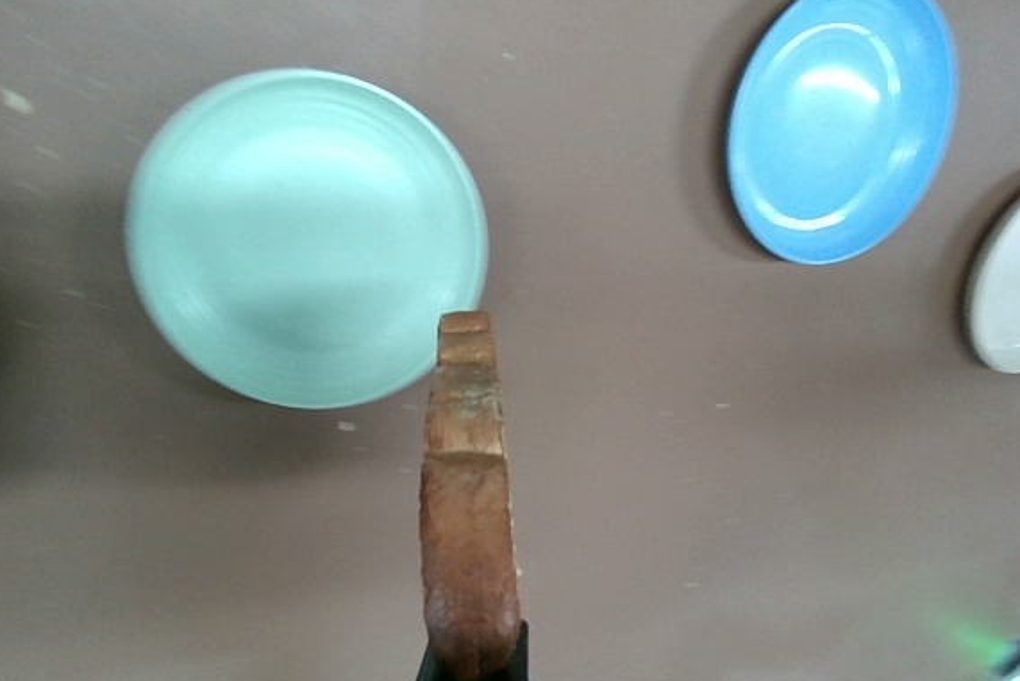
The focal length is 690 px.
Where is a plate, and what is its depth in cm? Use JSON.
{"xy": [308, 233], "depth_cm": 41.9}
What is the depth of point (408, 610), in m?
0.568
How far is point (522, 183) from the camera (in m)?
0.459
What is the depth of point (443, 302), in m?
0.456
